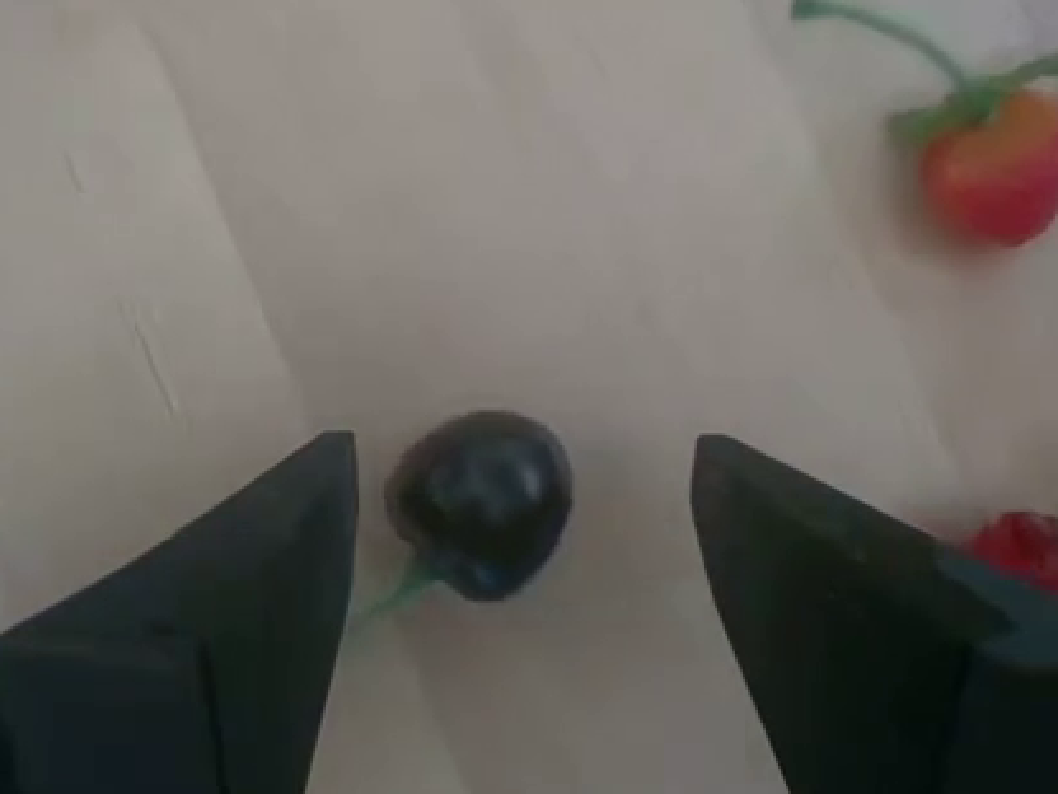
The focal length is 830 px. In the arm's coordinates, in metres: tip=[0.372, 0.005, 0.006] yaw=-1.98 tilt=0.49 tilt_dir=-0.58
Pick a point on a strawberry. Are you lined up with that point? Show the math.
Strawberry: pixel (1005, 138)
Spot straight below the gripper: (542, 489)
Gap right in the image ≈ 0.073 m
Gap up in the image ≈ 0.051 m
Image right, in the arm's axes = (cos(yaw), sin(yaw)) = (cos(-1.98), sin(-1.98)) = (-0.398, -0.917)
Image up, in the arm's axes = (-sin(yaw), cos(yaw)) = (0.917, -0.398)
Move = gap right × image right + gap up × image up = 0.073 × (-0.398, -0.917) + 0.051 × (0.917, -0.398) = (0.018, -0.087) m
Target = tip + move = (0.372, 0.005) + (0.018, -0.087) = (0.390, -0.082) m
Length of the move = √(0.018² + (-0.087)²) = 0.089 m
Lined up (within 0.02 m)? 0.089 ≥ 0.02, so no
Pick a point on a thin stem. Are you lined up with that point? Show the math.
Thin stem: pixel (812, 6)
Spot straight below the gripper: (542, 489)
Gap right in the image ≈ 0.050 m
Gap up in the image ≈ 0.080 m
Image right, in the arm's axes = (cos(yaw), sin(yaw)) = (cos(-1.98), sin(-1.98)) = (-0.398, -0.917)
Image up, in the arm's axes = (-sin(yaw), cos(yaw)) = (0.917, -0.398)
Move = gap right × image right + gap up × image up = 0.050 × (-0.398, -0.917) + 0.080 × (0.917, -0.398) = (0.053, -0.078) m
Target = tip + move = (0.372, 0.005) + (0.053, -0.078) = (0.425, -0.073) m
Length of the move = √(0.053² + (-0.078)²) = 0.094 m
Lined up (within 0.02 m)? 0.094 ≥ 0.02, so no
